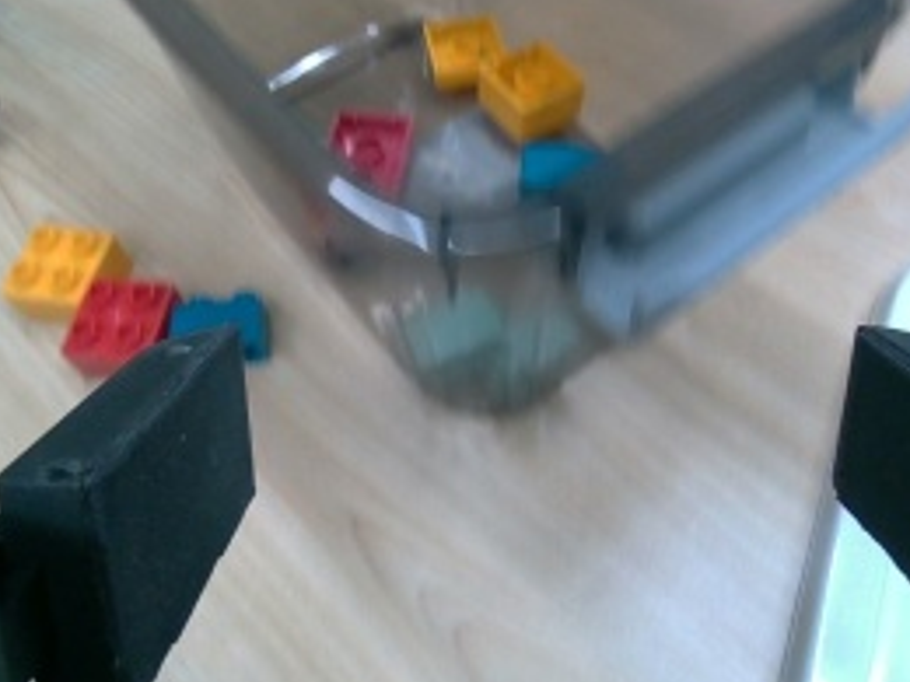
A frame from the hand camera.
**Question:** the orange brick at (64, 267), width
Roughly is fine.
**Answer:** 4 cm

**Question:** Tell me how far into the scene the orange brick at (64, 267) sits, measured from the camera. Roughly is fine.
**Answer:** 27 cm

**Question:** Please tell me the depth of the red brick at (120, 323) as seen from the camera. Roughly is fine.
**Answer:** 26 cm

